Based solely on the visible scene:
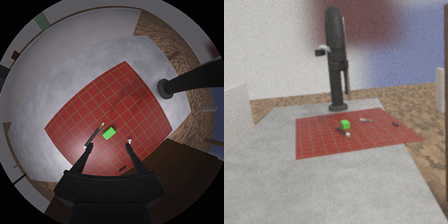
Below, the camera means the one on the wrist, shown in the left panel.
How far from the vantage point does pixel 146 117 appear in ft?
0.858

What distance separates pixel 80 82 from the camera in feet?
0.817

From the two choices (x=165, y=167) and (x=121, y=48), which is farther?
(x=165, y=167)

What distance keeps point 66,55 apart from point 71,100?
35.9 centimetres

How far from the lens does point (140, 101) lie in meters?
0.260

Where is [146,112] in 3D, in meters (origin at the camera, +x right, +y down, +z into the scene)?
(0.128, 0.002, 0.262)

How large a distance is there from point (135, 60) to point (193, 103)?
1835 mm

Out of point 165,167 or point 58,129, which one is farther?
point 165,167

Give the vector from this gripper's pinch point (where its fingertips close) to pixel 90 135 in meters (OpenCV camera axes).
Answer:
(-0.071, 0.014, 0.108)

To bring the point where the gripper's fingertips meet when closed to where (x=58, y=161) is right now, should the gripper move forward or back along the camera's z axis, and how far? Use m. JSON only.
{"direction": "forward", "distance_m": 0.099}

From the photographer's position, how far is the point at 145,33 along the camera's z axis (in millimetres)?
931

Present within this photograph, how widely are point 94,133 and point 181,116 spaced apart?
0.412m

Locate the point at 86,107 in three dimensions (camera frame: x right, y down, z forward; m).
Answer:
(-0.088, -0.014, 0.250)

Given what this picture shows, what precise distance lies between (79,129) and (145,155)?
0.912ft

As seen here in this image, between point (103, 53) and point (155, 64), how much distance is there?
0.243 meters

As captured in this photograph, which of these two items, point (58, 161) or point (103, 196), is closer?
point (103, 196)

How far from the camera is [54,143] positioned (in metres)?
0.241

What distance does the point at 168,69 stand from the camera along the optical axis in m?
0.271

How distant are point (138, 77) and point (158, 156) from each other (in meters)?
0.681

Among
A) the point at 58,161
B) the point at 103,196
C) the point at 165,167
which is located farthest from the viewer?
the point at 165,167

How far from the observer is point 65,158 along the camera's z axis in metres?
0.243

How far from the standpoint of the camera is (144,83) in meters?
0.262

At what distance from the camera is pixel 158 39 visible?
94.8cm

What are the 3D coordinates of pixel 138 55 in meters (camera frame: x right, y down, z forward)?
(0.118, -0.257, 0.262)

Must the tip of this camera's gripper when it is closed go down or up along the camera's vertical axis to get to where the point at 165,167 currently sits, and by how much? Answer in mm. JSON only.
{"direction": "down", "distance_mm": 354}

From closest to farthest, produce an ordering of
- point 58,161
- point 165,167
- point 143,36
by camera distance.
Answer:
point 58,161
point 143,36
point 165,167

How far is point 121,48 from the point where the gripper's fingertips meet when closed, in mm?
372
